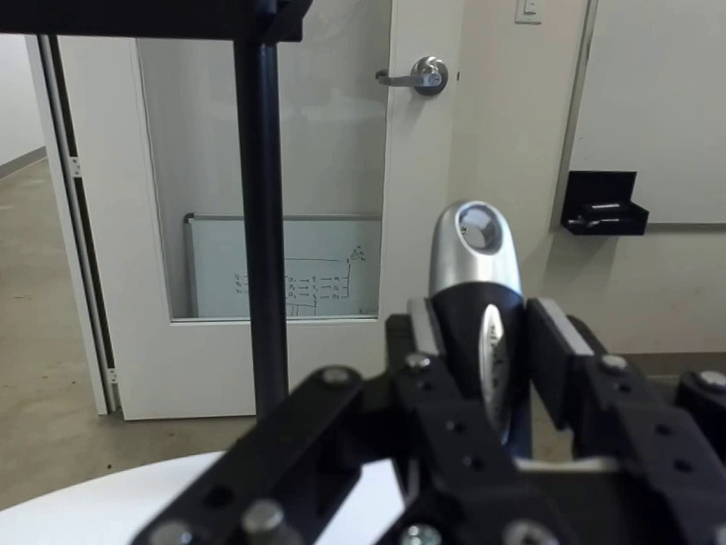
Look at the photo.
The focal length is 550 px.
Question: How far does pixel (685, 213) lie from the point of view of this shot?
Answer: 1769 millimeters

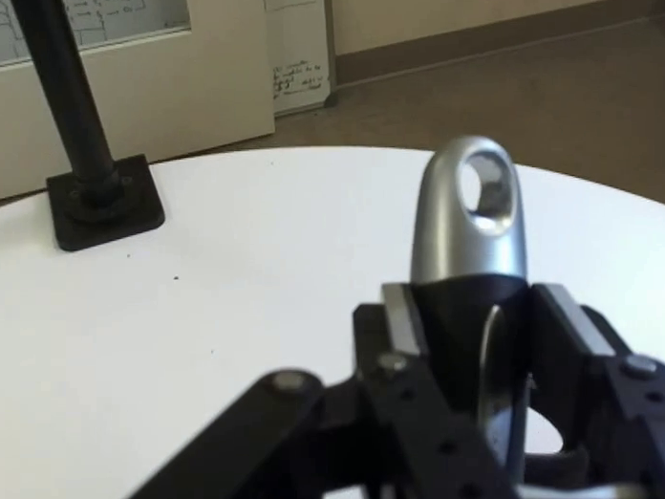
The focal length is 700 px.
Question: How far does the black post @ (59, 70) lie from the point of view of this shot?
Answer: 463 millimeters

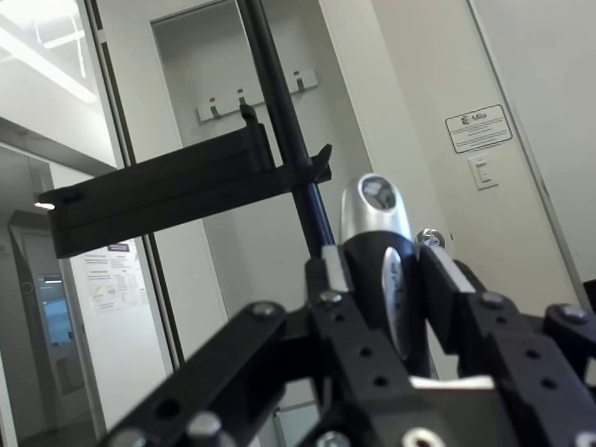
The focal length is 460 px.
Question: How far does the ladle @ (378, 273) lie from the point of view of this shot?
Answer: 152 millimeters

